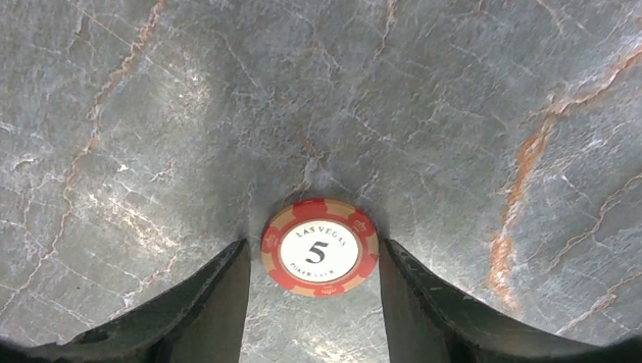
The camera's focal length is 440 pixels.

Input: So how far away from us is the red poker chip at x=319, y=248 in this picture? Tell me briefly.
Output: Roughly 5.8 inches from the viewpoint.
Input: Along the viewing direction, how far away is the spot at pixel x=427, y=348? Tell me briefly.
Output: Around 3.2 inches.
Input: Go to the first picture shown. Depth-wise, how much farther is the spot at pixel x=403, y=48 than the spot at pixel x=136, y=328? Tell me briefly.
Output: Just about 1.8 inches.
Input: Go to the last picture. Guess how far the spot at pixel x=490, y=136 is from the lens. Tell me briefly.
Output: About 5.2 inches from the camera.
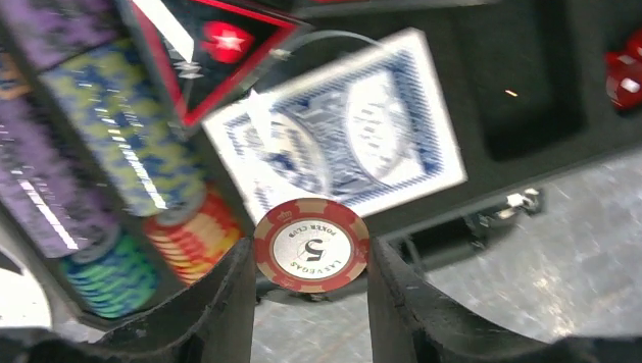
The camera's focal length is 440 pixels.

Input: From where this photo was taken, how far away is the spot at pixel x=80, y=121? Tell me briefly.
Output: 6.7 inches, roughly.
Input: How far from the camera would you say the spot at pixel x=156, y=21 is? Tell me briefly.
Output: That's 6.0 inches.
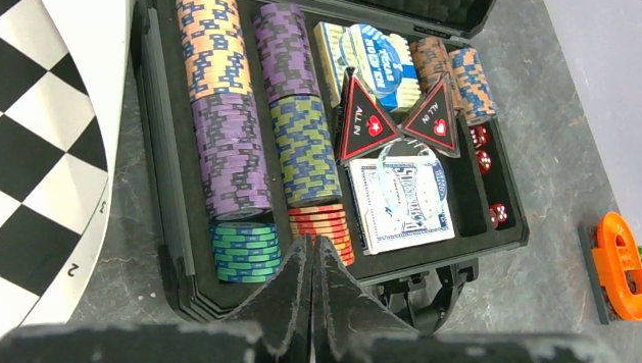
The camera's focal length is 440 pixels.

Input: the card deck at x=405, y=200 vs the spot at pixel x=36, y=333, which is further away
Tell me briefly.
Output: The card deck at x=405, y=200 is farther.
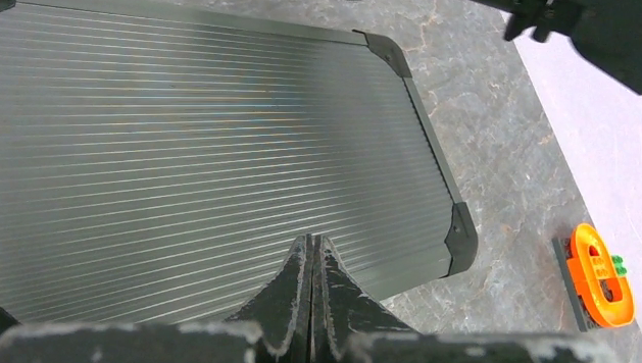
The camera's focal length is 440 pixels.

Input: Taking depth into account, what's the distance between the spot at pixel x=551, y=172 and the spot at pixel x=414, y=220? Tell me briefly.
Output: Best guess: 18.8 inches.
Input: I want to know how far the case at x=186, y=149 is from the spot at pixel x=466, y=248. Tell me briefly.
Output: It comes to 8.7 inches.
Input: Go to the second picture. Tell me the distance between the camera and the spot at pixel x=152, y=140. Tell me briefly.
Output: It's 6.9 inches away.
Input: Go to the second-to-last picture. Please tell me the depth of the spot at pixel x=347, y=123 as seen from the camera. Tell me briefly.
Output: Its depth is about 11.8 inches.
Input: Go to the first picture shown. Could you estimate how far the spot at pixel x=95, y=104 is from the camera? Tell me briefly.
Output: It's roughly 4.9 inches from the lens.
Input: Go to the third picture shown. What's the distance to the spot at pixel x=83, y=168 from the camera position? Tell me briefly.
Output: The camera is 10.1 inches from the spot at pixel x=83, y=168.
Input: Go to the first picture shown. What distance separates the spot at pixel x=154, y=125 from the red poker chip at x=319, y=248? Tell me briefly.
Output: Roughly 2.5 inches in a straight line.
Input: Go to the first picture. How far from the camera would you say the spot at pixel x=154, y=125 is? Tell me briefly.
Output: Looks like 5.0 inches.
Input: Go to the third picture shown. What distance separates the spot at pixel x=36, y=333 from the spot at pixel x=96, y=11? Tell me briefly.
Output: Around 9.9 inches.
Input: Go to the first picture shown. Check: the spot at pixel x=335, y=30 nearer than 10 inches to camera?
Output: Yep.
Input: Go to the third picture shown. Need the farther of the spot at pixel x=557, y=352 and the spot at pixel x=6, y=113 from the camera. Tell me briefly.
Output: It would be the spot at pixel x=6, y=113.
